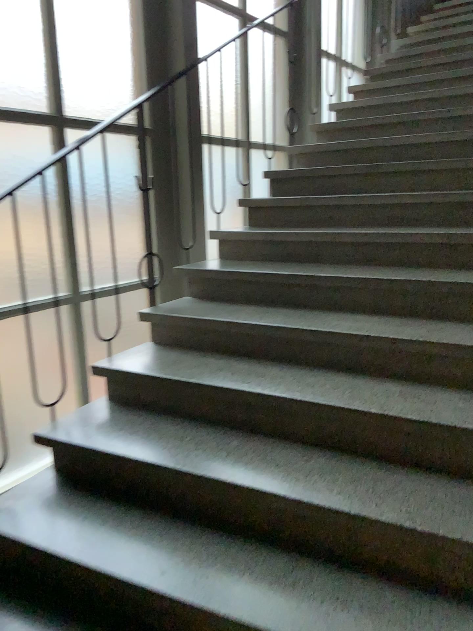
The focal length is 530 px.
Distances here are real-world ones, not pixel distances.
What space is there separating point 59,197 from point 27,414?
107 cm

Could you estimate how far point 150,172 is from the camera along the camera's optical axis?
2.91 metres

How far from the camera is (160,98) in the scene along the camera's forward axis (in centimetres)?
274

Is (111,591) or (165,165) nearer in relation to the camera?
(111,591)

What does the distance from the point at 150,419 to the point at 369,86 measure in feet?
11.1

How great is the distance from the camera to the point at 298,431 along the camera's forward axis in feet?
5.73

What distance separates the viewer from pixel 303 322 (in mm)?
2045

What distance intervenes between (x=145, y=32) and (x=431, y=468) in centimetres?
261

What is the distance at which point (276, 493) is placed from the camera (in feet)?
4.85

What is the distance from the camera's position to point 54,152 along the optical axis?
2.51 metres

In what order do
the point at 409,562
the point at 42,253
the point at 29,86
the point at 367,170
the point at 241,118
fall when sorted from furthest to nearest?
the point at 241,118 → the point at 367,170 → the point at 29,86 → the point at 42,253 → the point at 409,562

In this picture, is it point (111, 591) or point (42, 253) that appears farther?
point (42, 253)

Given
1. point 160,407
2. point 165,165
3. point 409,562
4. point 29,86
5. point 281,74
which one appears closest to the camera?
point 409,562

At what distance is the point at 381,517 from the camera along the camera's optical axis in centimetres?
134

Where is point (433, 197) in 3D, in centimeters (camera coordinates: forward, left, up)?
(259, -98, 55)

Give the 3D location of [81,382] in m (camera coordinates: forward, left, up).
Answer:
(2.10, 0.61, -0.29)

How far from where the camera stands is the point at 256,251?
2.75m

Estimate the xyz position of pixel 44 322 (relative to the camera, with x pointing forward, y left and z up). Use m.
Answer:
(2.11, 0.76, -0.06)

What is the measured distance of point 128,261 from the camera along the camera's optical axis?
3.01m

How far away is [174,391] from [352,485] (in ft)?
2.42

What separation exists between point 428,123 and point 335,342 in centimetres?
193

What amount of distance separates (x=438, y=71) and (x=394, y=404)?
10.5 feet

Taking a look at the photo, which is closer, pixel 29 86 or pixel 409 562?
pixel 409 562
